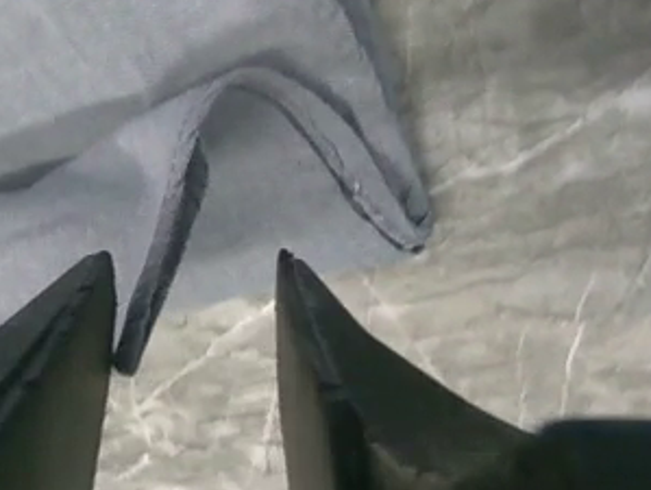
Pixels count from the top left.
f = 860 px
Depth to the point at (66, 327), please.
[A] 10.7 cm
[B] 5.4 cm
[C] 2.7 cm
[D] 21.5 cm
A
When you look at this photo, can you tell me which of the two, the point at (636, 380) or the point at (240, 77), is positioned farther away from the camera that took it?
[A] the point at (240, 77)
[B] the point at (636, 380)
B
closest to cam between the point at (410, 447) and the point at (149, 434)?
[A] the point at (410, 447)
[B] the point at (149, 434)
A
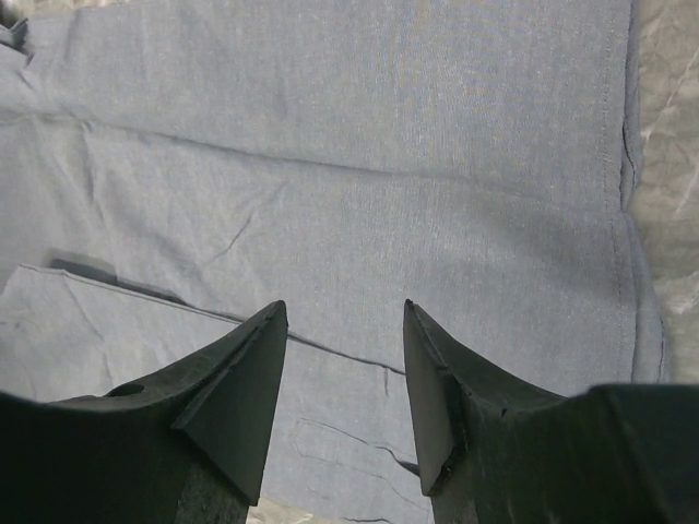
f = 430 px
Depth to the point at (345, 492), please.
[A] 15.2 cm
[B] 29.5 cm
[C] 57.1 cm
B
When you look at this photo, can you tell me which of the two, the point at (170, 357) or the point at (191, 121), is positioned farther away from the camera that took it?
[A] the point at (170, 357)
[B] the point at (191, 121)
A
closest to cam between the point at (375, 341) and the point at (264, 359)?
[A] the point at (375, 341)
[B] the point at (264, 359)
B
